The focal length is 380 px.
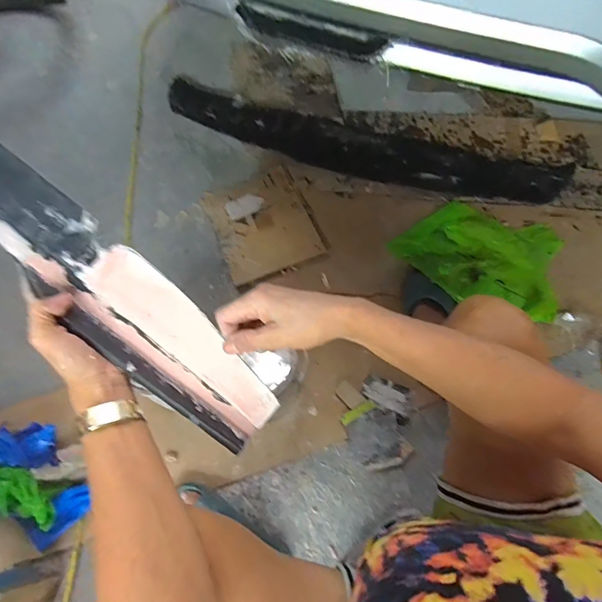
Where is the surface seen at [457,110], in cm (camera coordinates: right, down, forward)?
(48.0, -58.6, 118.2)

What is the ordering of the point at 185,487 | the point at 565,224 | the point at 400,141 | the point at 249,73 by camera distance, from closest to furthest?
the point at 185,487
the point at 565,224
the point at 400,141
the point at 249,73

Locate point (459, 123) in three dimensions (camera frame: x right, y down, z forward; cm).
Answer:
(48.0, -53.7, 116.5)

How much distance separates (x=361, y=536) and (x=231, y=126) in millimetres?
1150

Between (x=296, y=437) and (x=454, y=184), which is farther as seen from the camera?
(x=454, y=184)

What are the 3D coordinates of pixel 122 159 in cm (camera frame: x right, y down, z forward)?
(-54.0, -42.7, 116.0)

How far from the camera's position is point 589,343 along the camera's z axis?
86.9 centimetres

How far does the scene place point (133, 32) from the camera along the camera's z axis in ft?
4.98

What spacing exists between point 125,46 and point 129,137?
61.1 cm

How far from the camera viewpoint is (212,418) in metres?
0.39

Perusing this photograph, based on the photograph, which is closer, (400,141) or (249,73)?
(400,141)

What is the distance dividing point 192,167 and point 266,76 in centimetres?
41.2

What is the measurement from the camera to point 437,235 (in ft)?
3.30

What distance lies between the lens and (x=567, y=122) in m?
1.11

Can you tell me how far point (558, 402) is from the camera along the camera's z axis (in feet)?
1.06

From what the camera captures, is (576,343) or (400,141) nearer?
(576,343)

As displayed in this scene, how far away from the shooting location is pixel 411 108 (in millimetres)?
1224

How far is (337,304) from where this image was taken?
1.194 ft

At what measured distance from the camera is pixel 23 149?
1125 mm

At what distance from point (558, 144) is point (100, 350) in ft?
4.20

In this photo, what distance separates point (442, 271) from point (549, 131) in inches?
24.47

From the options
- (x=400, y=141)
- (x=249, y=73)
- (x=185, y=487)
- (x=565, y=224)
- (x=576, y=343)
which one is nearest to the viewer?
(x=185, y=487)

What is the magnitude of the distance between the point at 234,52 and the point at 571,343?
133.3cm
